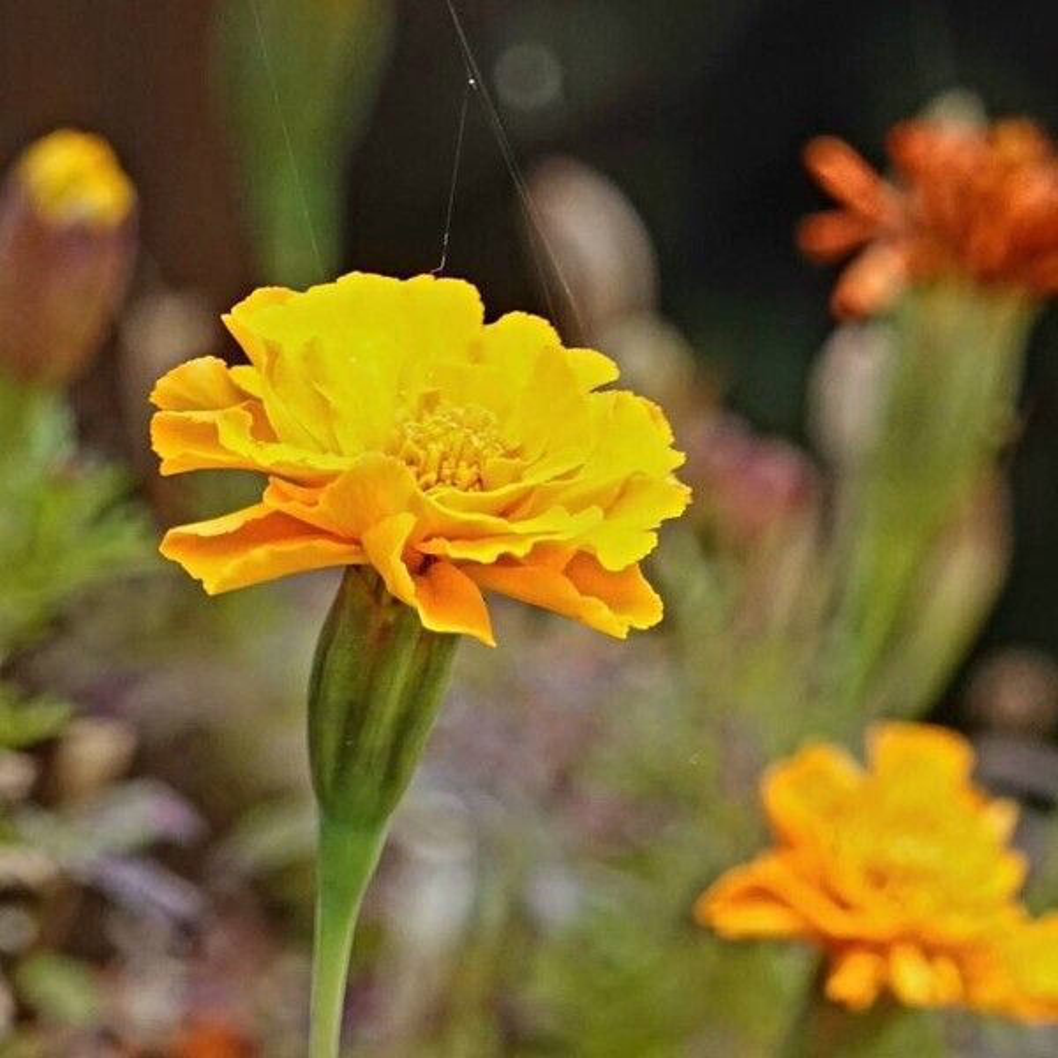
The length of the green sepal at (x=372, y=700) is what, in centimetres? 2.1 centimetres or so.
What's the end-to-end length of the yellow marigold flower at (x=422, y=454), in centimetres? Roughly 4.3 centimetres at its longest.
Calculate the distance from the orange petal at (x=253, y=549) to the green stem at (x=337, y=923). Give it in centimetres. Straight line: 4.4 centimetres.
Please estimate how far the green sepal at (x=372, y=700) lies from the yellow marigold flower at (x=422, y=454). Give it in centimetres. roughly 2.5 centimetres
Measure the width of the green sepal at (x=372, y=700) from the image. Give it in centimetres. That'd be about 1.1 centimetres.
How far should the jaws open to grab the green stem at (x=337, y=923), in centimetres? The green stem at (x=337, y=923): about 0.3 centimetres.
